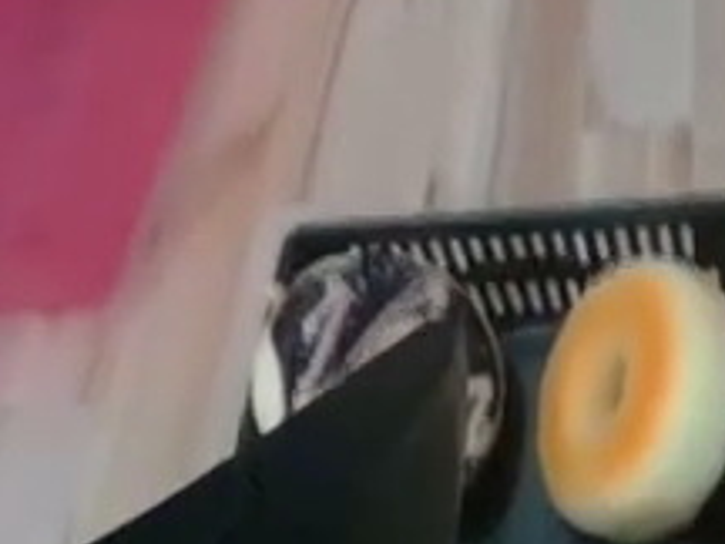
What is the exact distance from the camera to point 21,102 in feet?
1.81

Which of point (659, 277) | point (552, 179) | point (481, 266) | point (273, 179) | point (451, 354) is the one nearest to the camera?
point (451, 354)

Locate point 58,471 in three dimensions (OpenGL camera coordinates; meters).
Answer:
(-0.108, -0.072, -0.433)

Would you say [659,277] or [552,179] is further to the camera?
[552,179]

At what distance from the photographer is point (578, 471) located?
29.7 cm

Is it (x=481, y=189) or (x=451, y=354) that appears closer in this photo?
(x=451, y=354)

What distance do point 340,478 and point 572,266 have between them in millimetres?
292

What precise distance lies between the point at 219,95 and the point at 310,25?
5.3cm

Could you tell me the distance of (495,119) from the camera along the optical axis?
1.455 feet

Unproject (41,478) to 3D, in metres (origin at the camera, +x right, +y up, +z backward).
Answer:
(-0.114, -0.074, -0.433)

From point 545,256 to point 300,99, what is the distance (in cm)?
17.3

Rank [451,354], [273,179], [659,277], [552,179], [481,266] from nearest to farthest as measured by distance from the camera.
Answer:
[451,354] < [659,277] < [481,266] < [552,179] < [273,179]

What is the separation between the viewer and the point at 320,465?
76mm

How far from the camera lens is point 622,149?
41.4cm

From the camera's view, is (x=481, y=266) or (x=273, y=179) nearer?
(x=481, y=266)

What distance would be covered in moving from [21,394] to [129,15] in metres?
0.16

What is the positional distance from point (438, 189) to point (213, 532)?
0.37 metres

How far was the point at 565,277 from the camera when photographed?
0.36m

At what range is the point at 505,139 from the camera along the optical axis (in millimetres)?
437

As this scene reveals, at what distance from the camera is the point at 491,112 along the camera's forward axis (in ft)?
1.46

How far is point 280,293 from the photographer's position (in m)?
0.35

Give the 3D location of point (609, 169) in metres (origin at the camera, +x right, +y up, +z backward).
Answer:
(0.095, 0.039, -0.410)

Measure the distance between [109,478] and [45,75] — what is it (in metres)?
0.22
